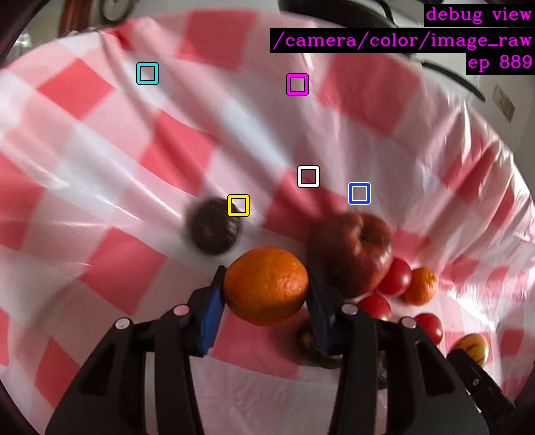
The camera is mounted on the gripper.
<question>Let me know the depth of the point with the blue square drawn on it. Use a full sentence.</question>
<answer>By my estimate, the point with the blue square drawn on it is 139 mm from the camera.</answer>
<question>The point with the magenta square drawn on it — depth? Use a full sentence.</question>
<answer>The point with the magenta square drawn on it is at a depth of 102 mm.</answer>
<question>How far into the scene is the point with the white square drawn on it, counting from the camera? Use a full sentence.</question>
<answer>Looking through the camera, the point with the white square drawn on it is about 140 mm away.</answer>
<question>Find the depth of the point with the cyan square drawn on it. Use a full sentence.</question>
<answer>The point with the cyan square drawn on it is at a depth of 105 mm.</answer>
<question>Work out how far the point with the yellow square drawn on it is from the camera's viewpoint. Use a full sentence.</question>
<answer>Relative to the camera, the point with the yellow square drawn on it sits at a depth of 156 mm.</answer>
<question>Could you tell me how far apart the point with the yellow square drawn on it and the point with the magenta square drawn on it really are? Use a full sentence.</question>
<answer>Straight-line distance, the point with the yellow square drawn on it to the point with the magenta square drawn on it: 96 mm.</answer>
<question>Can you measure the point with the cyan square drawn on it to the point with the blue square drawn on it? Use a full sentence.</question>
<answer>distance from the point with the cyan square drawn on it to the point with the blue square drawn on it is roughly 185 mm</answer>
